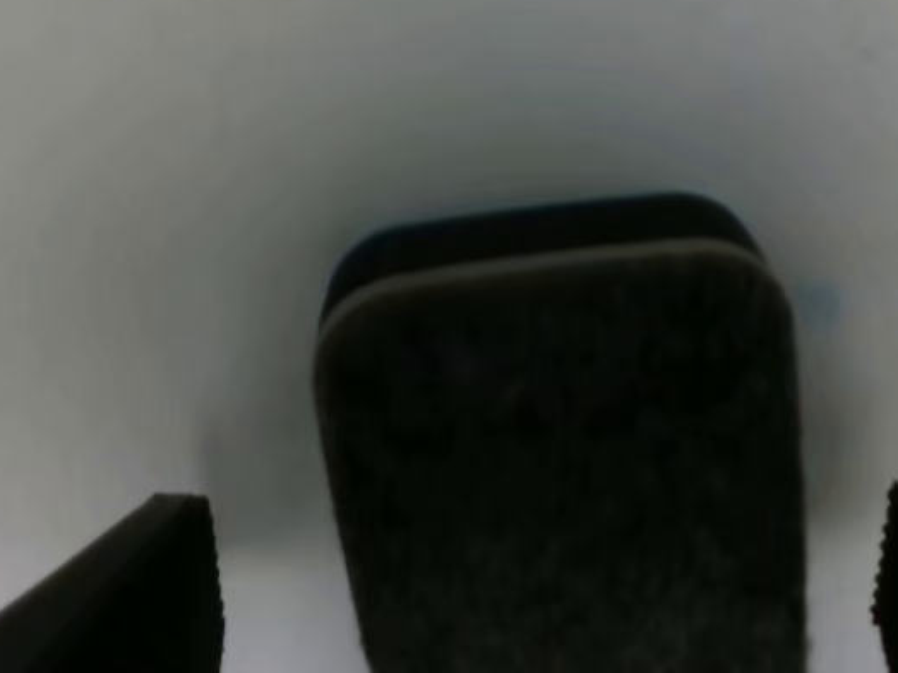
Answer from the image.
Question: Shift needed to aim at the eraser near (564, 449), excluding any forward motion, in inches? Number only. Count right and down as positive.
Answer: (0.1, -0.6)

